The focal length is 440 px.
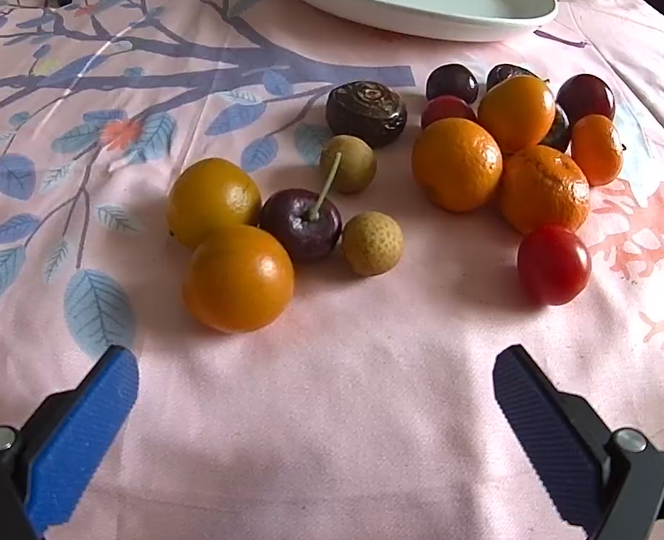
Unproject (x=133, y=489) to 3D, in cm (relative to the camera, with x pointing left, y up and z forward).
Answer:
(6.3, -7.3, 11.9)

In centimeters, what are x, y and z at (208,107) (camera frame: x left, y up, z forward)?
(6.8, 8.9, 22.2)

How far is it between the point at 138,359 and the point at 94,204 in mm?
82

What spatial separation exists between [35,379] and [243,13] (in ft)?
0.932

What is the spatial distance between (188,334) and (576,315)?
0.156 meters

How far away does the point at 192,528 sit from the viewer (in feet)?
0.376

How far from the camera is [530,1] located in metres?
0.308

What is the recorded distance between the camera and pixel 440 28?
0.793 ft

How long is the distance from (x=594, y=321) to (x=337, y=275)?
4.47 inches

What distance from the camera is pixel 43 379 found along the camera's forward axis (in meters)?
0.133

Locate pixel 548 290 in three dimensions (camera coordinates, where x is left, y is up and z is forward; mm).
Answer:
(-84, -10, 154)

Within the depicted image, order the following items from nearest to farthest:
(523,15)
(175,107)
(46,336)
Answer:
(46,336)
(175,107)
(523,15)

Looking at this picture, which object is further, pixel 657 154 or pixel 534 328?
pixel 657 154

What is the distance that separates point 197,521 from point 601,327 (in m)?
0.171

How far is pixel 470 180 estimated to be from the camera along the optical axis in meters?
0.168

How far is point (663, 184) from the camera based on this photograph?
0.703 feet

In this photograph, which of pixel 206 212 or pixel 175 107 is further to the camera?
pixel 175 107

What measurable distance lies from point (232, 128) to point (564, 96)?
197 millimetres

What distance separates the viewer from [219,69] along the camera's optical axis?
0.243m

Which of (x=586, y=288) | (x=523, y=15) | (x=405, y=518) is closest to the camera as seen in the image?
(x=405, y=518)

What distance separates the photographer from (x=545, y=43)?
29.7cm

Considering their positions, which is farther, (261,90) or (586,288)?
(261,90)

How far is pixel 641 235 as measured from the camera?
0.629 ft
